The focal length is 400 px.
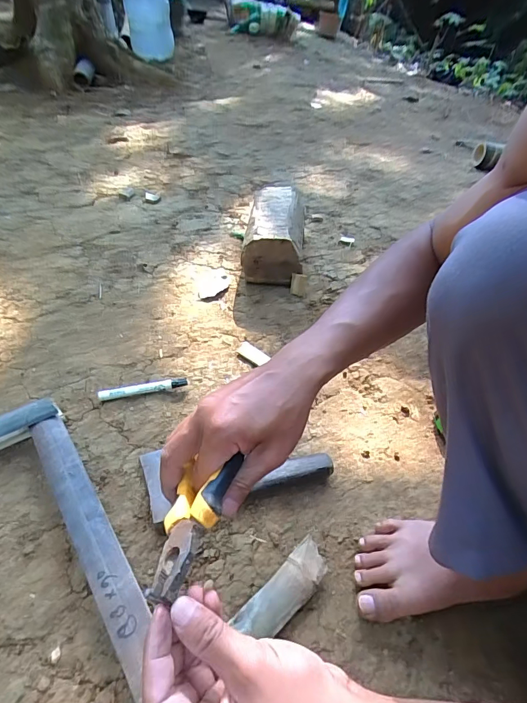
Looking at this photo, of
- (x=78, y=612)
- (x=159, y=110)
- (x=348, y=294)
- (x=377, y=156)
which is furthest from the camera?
(x=159, y=110)

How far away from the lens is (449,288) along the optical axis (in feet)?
0.83

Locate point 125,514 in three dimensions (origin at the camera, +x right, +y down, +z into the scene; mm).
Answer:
(-183, 217, 534)

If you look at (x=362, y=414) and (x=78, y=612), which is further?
(x=362, y=414)

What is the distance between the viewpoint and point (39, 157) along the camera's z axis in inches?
56.57

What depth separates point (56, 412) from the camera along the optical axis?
593 mm

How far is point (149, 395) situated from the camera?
2.193ft

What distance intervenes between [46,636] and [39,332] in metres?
0.52

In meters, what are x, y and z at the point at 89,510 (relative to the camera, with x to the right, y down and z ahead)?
(-0.216, 0.197, 0.497)

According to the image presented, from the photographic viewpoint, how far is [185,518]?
293mm

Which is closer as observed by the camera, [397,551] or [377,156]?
[397,551]

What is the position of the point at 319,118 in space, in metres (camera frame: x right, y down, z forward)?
(0.265, -1.106, 1.898)

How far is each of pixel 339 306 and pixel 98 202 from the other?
1077 millimetres

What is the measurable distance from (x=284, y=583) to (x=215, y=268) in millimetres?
703

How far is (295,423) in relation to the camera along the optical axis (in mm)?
322

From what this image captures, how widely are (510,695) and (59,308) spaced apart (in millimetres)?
915

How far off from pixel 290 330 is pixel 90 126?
5.024 feet

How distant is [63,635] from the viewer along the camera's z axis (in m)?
0.44

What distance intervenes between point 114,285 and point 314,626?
0.75m

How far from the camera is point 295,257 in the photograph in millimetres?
851

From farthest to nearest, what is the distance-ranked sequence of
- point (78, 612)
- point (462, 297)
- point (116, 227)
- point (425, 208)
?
1. point (425, 208)
2. point (116, 227)
3. point (78, 612)
4. point (462, 297)

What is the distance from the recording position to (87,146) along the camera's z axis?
159.1cm

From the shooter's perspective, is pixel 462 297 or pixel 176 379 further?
pixel 176 379
